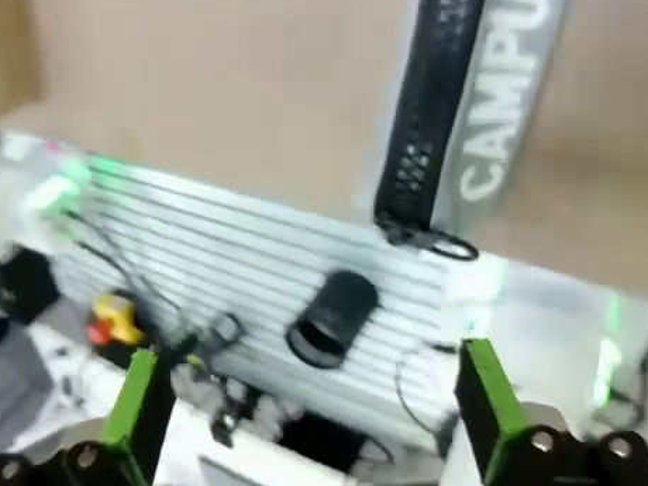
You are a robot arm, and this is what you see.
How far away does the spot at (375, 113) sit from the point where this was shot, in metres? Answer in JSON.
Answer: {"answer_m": 0.338}
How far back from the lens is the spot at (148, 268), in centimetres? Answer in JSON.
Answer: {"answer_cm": 82.3}
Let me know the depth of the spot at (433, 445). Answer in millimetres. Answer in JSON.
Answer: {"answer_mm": 735}
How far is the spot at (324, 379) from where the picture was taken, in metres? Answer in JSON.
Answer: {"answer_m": 0.763}
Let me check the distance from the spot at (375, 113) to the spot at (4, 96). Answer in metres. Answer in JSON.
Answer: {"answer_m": 0.378}
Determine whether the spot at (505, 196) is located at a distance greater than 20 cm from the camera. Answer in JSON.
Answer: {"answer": true}
